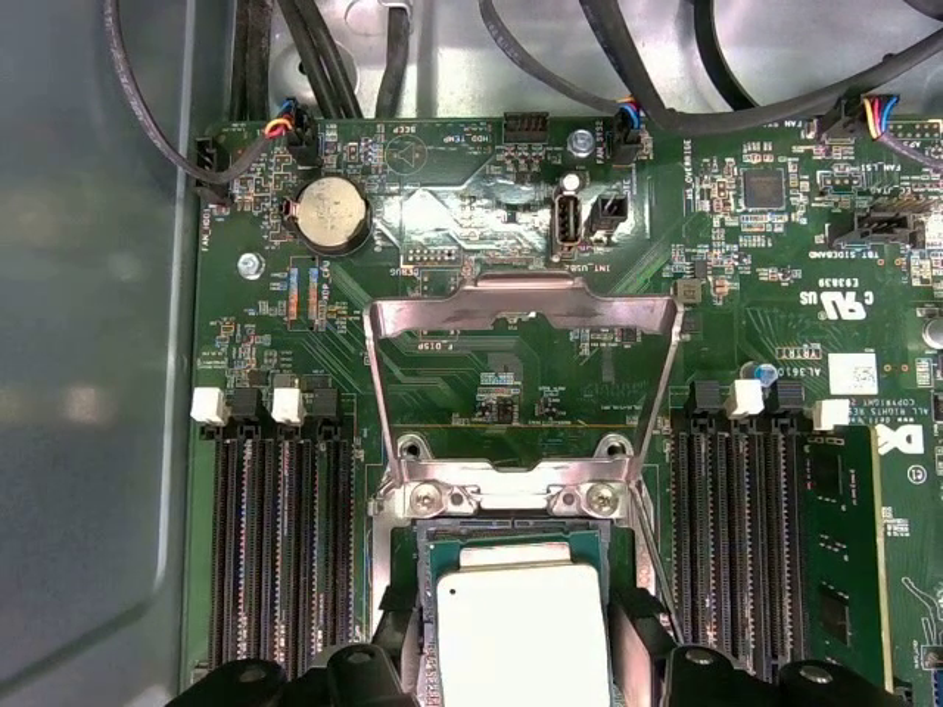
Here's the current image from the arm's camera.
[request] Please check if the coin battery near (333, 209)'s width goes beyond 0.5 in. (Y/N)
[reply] Y.
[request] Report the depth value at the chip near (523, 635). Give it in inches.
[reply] About 5.7 in.
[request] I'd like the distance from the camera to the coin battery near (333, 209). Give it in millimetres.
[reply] About 162 mm.
